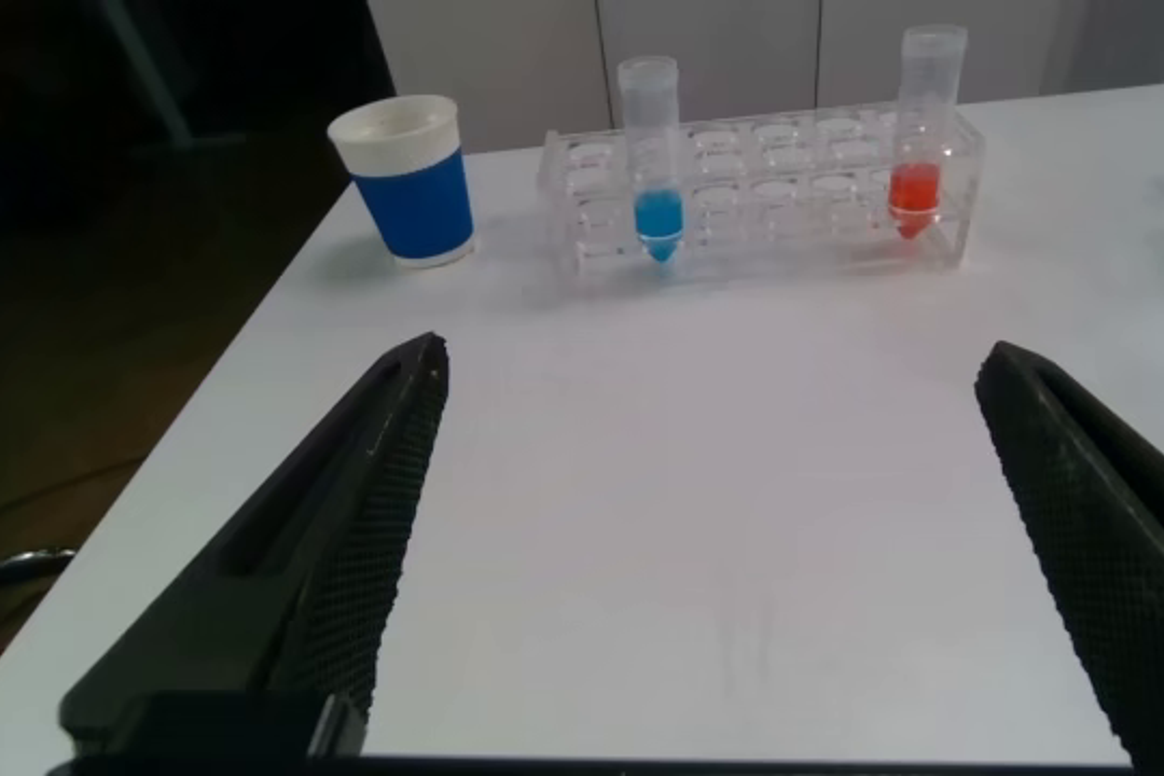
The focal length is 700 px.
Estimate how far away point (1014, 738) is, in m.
0.209
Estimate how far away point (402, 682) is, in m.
0.243
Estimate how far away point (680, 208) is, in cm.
38.8
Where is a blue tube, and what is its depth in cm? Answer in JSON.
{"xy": [658, 184], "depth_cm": 38.4}
